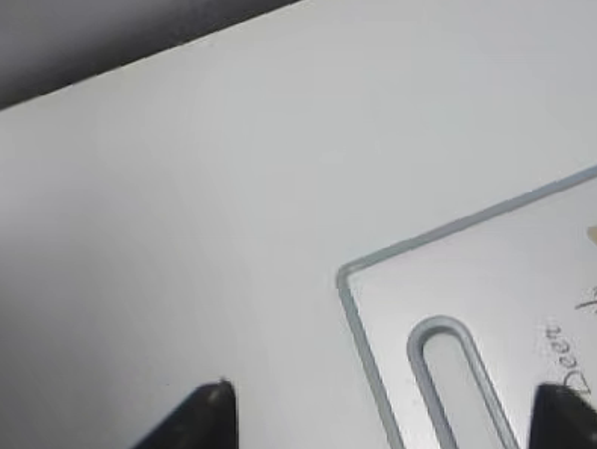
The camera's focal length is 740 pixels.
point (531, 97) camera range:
50 centimeters.
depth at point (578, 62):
50 centimeters.
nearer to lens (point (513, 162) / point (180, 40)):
Point (513, 162).
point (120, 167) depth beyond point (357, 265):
9 centimeters.
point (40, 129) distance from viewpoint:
60 centimeters.
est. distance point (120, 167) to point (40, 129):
8 centimeters.
